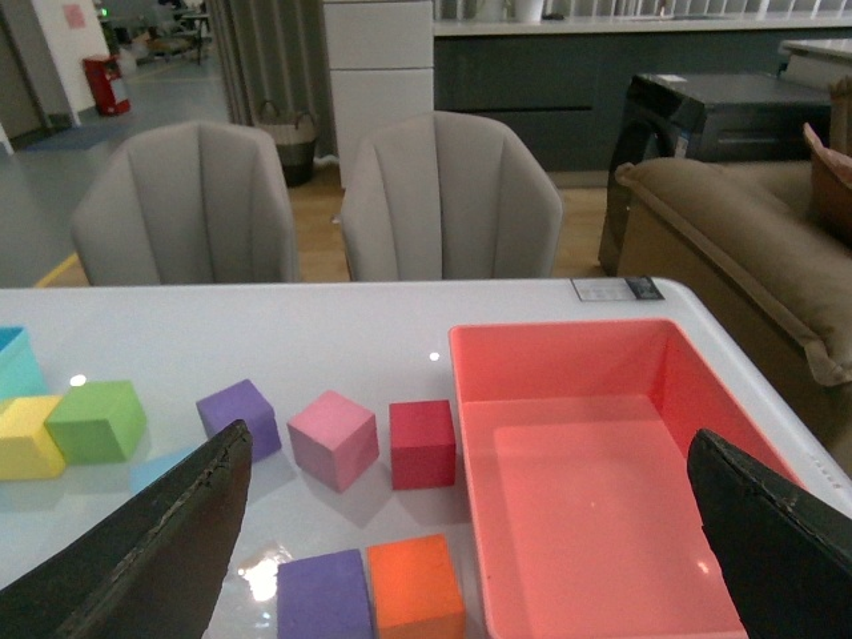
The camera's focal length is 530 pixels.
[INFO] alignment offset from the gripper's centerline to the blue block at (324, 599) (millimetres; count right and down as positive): (-78, 272)
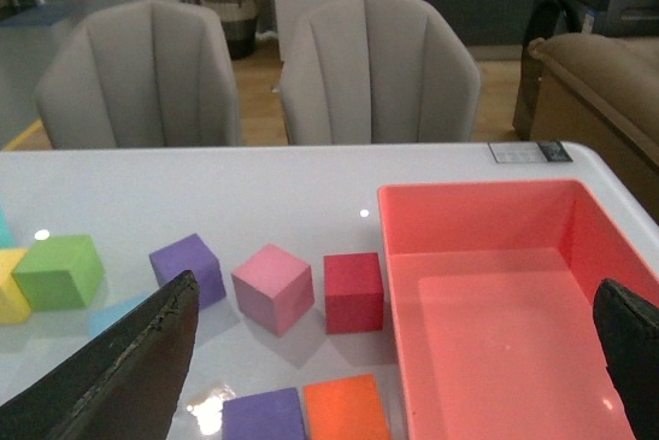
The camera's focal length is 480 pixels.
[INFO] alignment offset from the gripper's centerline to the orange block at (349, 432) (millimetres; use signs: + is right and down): (-14, 278)
